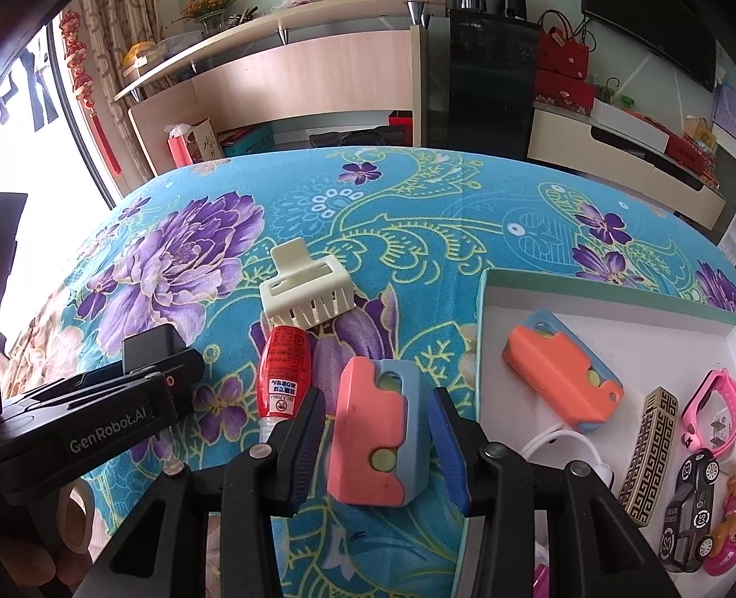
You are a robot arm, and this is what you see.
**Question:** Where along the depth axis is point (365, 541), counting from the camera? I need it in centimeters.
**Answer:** ~9.7 cm

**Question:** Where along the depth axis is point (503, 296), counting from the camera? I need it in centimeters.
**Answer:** ~16.1 cm

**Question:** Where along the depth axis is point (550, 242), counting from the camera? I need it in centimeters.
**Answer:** ~20.1 cm

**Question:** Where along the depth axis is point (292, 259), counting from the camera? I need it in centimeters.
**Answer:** ~17.9 cm

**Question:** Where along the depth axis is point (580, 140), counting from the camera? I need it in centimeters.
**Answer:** ~83.5 cm

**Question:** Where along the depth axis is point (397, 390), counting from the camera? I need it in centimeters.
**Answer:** ~12.0 cm

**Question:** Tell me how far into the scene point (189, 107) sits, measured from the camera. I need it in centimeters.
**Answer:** ~110.9 cm

